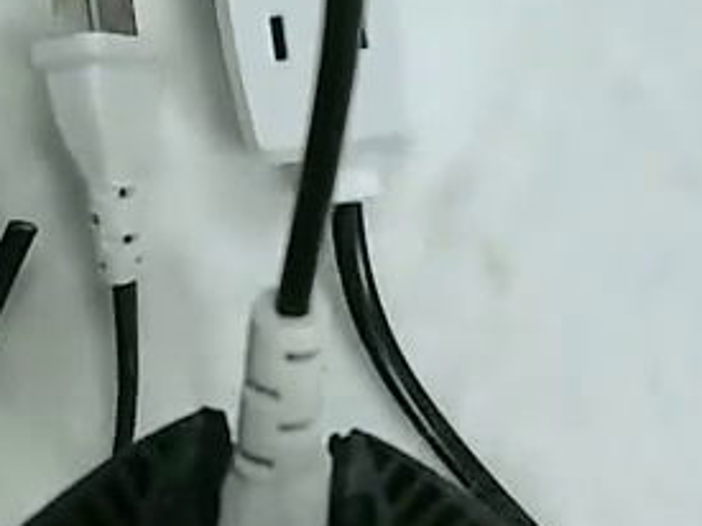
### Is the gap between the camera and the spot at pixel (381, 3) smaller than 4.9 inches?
nope

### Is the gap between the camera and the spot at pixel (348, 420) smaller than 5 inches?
nope

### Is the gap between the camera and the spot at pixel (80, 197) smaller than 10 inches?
yep

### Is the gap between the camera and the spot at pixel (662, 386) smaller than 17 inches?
yep

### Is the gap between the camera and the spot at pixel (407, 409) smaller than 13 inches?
yep

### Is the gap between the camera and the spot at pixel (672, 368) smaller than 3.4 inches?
nope

